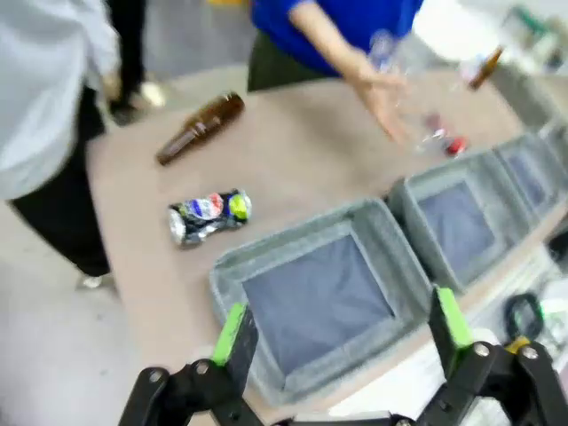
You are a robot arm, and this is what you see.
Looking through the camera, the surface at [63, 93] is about 38cm away.
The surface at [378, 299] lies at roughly 51cm from the camera.
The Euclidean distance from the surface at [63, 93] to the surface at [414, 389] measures 85cm.
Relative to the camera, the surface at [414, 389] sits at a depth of 59cm.
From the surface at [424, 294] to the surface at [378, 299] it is 8cm.
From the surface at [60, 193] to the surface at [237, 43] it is 193cm.
